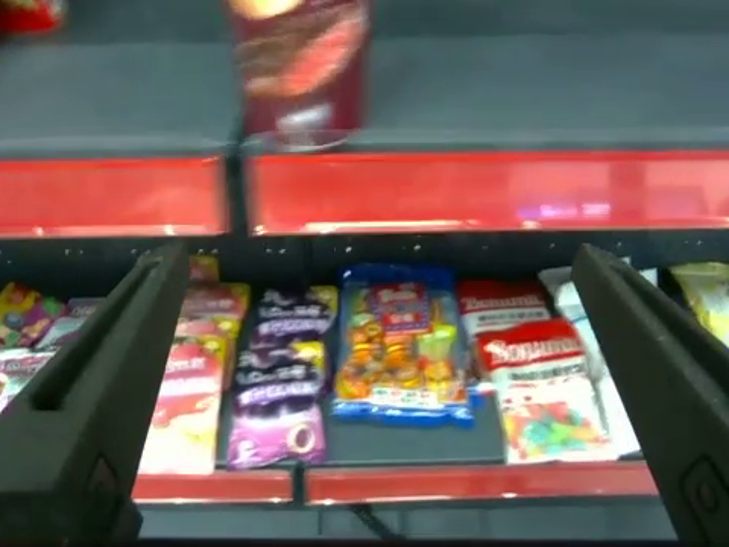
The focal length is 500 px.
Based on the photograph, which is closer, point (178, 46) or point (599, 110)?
point (599, 110)

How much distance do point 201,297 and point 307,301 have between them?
150mm

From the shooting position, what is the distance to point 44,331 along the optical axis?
26.05 inches

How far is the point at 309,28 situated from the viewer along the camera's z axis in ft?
0.678

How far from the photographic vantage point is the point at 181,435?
56.2 cm

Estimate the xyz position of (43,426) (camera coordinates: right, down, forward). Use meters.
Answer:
(-0.048, 0.023, 0.073)

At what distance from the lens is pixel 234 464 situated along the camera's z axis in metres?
0.547

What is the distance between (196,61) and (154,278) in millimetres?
272

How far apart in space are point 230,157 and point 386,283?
0.450 meters

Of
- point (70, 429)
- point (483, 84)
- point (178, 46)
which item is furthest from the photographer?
point (178, 46)

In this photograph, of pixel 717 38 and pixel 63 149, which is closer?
pixel 63 149

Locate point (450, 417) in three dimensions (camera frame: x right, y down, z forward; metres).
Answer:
(0.098, 0.165, 0.574)

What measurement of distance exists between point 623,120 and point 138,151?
0.252m

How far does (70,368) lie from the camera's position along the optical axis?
0.279 ft

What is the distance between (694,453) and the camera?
8.4 cm

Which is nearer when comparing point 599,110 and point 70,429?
point 70,429

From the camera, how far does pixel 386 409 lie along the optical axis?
0.572 meters

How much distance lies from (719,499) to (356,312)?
57.7 centimetres

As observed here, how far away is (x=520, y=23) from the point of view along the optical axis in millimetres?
375

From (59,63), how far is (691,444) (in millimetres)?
394

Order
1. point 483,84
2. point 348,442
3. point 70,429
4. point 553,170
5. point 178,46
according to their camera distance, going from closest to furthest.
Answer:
point 70,429 < point 553,170 < point 483,84 < point 178,46 < point 348,442

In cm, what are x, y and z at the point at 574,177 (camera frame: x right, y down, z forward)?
(10.4, -4.7, 25.2)

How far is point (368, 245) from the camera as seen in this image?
0.705 m
